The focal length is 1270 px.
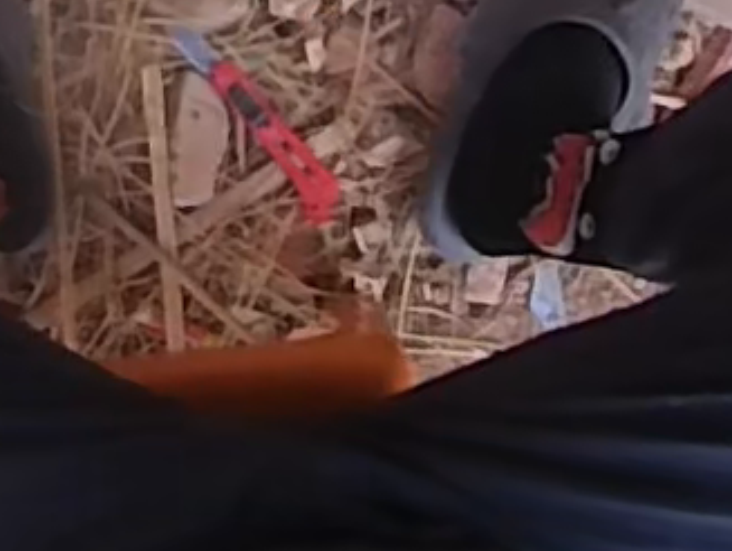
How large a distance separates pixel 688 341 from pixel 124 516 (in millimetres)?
275

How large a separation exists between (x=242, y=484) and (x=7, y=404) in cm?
11.4

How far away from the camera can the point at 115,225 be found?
3.047 ft

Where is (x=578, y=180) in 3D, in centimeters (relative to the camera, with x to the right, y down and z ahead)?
(13.1, -5.9, 82.6)

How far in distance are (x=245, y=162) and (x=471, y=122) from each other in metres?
0.17

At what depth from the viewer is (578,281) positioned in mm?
1021

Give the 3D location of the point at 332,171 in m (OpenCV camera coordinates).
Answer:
(-0.026, -0.078, 0.971)

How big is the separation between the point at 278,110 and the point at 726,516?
500mm

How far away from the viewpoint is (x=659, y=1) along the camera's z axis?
91.8 centimetres

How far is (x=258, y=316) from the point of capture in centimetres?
96.5

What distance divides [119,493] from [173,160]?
0.40 metres

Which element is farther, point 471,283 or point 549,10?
point 471,283

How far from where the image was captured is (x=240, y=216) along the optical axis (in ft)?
3.10

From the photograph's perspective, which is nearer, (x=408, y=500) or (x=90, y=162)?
(x=408, y=500)

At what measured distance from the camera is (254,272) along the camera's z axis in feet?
3.15

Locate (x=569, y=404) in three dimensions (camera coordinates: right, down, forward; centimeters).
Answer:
(9.3, 6.0, 60.2)

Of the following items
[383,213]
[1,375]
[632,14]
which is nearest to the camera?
[1,375]

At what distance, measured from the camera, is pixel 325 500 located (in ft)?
1.94

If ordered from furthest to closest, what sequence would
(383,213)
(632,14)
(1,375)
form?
(383,213) → (632,14) → (1,375)

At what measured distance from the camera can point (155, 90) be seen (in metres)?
0.92

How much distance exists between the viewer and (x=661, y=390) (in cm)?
59.3

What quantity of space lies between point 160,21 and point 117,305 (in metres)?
0.21
